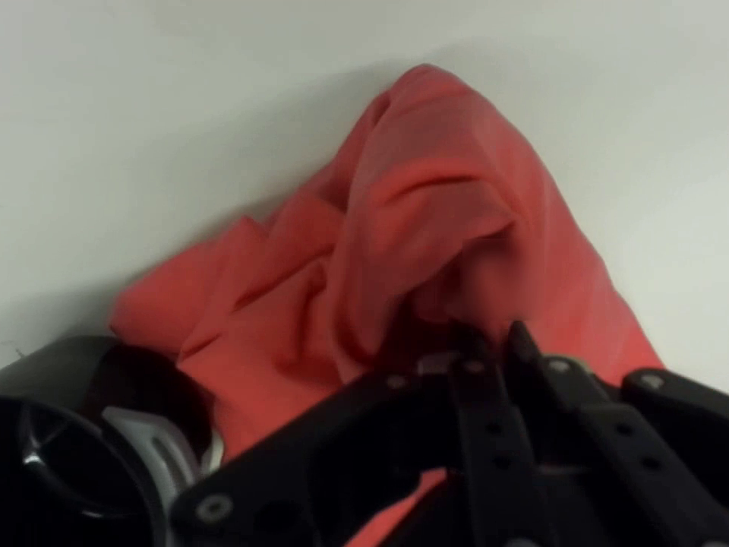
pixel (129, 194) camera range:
10.6 in
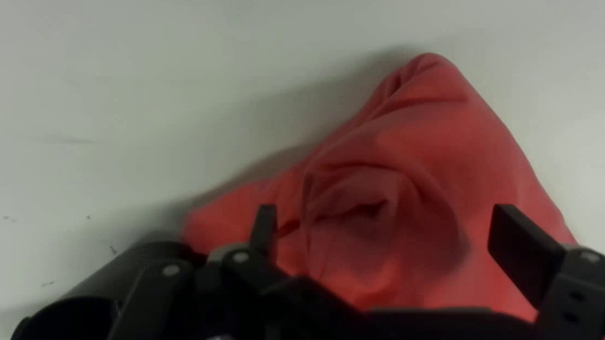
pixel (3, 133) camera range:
10.5 in
